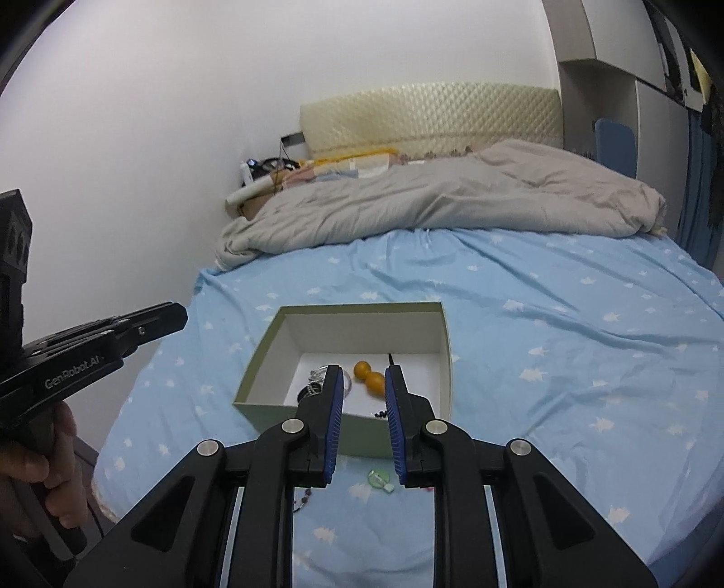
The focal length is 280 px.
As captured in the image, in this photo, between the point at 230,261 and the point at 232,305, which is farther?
the point at 230,261

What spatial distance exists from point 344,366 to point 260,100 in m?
1.975

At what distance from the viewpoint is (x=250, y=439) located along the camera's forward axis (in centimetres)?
35.9

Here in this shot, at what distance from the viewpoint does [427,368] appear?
1.346ft

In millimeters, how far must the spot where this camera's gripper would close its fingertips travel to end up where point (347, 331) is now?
297

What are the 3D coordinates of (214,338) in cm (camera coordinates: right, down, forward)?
(-32.7, 8.1, 56.7)

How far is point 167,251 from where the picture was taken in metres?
1.074

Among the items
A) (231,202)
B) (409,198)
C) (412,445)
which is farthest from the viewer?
(231,202)

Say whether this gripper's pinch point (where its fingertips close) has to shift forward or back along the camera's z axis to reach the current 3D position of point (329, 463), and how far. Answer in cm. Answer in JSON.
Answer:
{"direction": "back", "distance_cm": 5.7}

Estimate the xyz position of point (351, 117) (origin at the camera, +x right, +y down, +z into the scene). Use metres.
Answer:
(-0.046, -1.174, 1.492)

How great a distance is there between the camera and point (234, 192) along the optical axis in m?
1.486

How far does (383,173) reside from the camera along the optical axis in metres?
1.263

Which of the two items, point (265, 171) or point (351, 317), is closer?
point (351, 317)

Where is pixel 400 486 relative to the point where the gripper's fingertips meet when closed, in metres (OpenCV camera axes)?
(0.048, 0.182, 0.146)

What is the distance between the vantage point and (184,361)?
1.706 feet

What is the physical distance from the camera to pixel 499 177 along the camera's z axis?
897 mm

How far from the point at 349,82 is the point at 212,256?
4.583 ft

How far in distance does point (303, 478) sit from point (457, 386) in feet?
1.146

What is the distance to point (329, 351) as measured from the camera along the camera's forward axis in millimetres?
465

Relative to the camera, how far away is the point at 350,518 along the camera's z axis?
25.2 cm

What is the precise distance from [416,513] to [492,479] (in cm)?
25.9

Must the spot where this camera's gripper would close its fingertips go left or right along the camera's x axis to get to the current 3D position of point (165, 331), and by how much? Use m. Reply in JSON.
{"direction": "left", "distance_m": 0.127}

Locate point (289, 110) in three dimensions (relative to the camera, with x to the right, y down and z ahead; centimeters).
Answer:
(-47.8, -132.5, 154.9)

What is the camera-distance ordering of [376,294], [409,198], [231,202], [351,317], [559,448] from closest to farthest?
[559,448]
[351,317]
[376,294]
[409,198]
[231,202]

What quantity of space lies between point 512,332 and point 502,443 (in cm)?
20.2

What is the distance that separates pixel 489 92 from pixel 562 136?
1.928 feet

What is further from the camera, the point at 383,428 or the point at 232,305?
the point at 232,305
